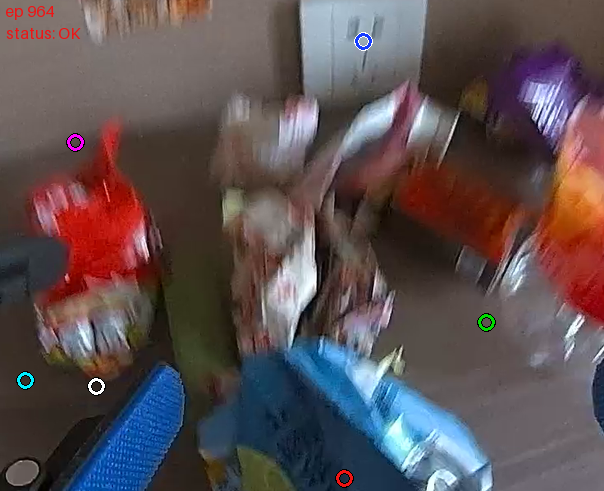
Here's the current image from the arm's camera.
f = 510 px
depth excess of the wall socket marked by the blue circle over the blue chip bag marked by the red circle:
0.188 m
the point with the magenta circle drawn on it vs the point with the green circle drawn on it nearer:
the point with the green circle drawn on it
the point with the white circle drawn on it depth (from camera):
0.226 m
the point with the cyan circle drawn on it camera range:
0.230 m
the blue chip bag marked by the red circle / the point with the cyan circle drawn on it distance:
0.188 m
